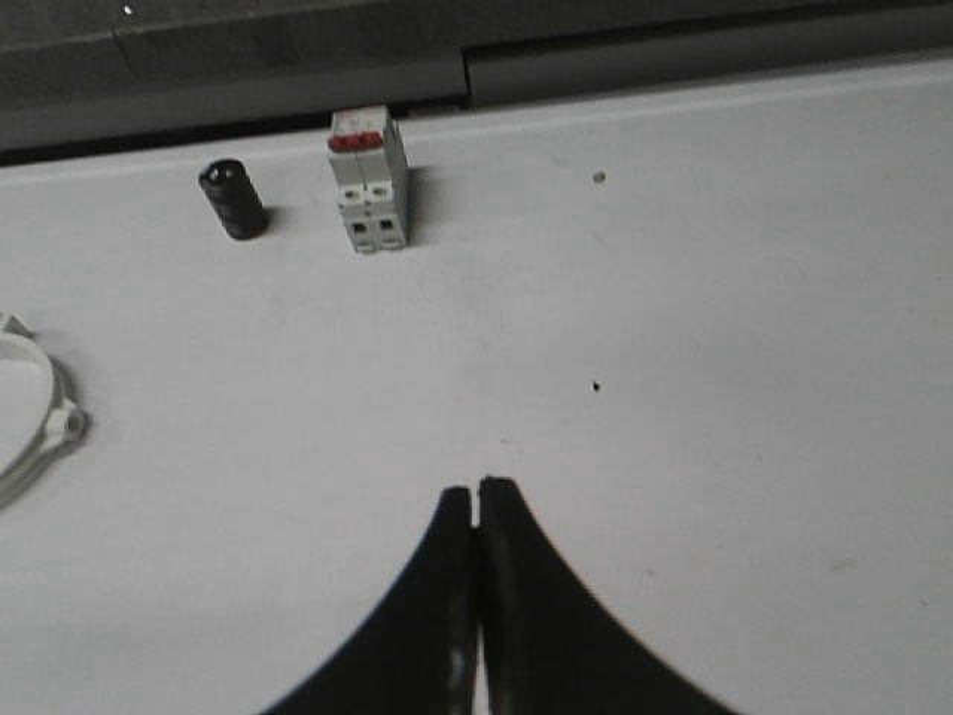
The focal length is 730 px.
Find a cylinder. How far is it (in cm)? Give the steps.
Pixel: (236, 198)
Opposite edges: (214, 161), (254, 237)
Size in the image = √((254 − 214)² + (237 − 161)²) = 86 px
True size ≈ 5.5 cm
Distance = focal length × true size ÷ size in the image = 730 × 5.5 ÷ 86 = 46.7 cm
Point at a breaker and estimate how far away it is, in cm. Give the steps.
Pixel: (367, 180)
Opposite edges: (357, 109), (385, 249)
Size in the image = √((385 − 357)² + (249 − 109)²) = 143 px
True size ≈ 8.8 cm
Distance = focal length × true size ÷ size in the image = 730 × 8.8 ÷ 143 = 44.9 cm
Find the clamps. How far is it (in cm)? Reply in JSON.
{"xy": [45, 411], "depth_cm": 40.8}
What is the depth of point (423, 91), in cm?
54.8
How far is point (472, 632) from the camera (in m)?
0.081
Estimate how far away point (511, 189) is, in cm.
50.3
